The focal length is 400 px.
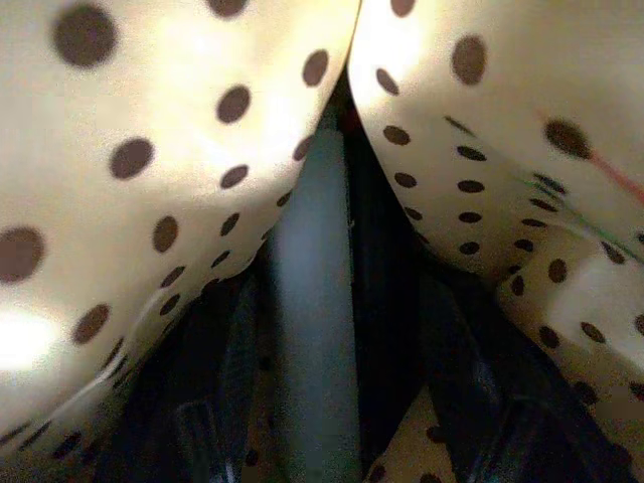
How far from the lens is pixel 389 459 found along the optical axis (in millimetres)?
93

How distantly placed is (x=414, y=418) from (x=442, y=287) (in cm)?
4.0

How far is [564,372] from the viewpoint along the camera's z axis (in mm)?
74

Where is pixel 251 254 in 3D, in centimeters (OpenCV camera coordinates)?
(-1.4, 0.3, 8.5)

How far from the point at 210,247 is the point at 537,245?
6.2 centimetres

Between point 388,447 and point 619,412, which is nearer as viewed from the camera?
point 619,412

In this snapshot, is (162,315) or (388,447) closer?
(162,315)

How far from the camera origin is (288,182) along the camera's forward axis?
7.3cm

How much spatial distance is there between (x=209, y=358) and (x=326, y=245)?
0.118ft

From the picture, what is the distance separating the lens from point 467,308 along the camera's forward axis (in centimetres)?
7.0

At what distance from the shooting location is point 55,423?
6.5 cm

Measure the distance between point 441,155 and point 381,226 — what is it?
0.03 metres

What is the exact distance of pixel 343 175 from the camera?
0.09m

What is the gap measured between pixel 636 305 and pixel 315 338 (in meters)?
0.06

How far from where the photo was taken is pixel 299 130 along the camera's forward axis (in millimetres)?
64

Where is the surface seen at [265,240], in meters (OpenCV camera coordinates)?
(-0.011, 0.000, 0.087)

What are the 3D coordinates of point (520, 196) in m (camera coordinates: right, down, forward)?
(0.035, -0.008, 0.068)

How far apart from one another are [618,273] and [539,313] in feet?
0.05

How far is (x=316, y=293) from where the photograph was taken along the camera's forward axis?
87mm

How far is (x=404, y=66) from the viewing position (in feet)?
0.19
